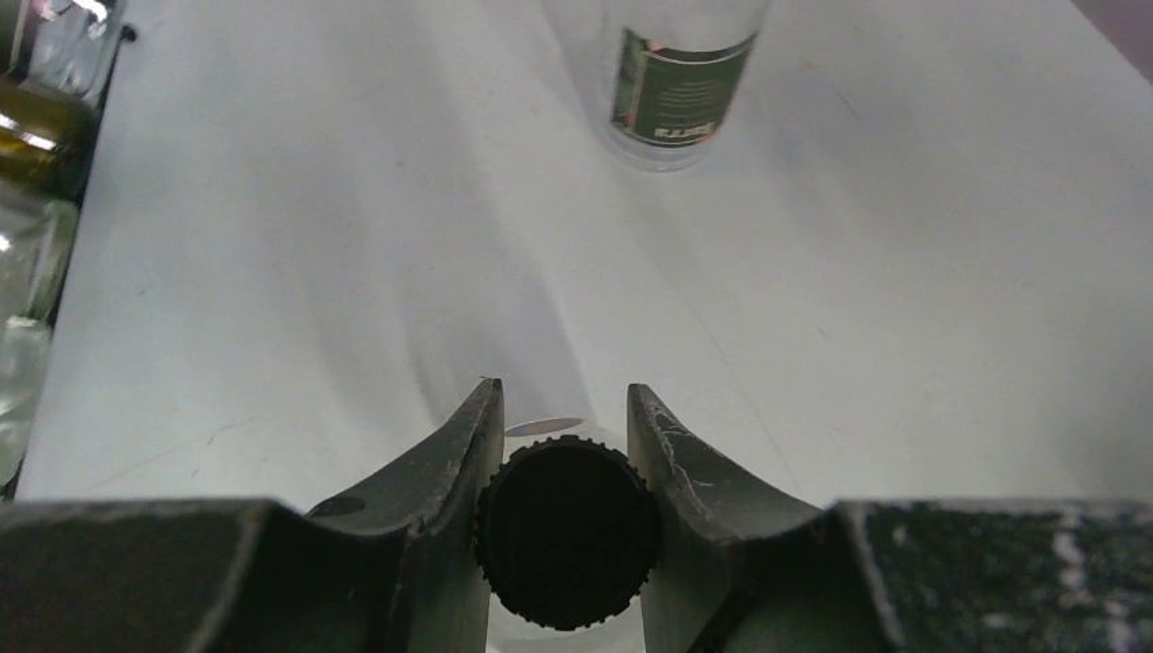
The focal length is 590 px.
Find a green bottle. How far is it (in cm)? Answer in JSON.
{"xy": [49, 123], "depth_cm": 34.0}
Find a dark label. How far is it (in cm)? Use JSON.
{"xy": [675, 82], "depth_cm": 33.3}
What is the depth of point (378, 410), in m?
0.35
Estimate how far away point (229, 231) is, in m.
0.39
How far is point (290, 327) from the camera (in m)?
0.36
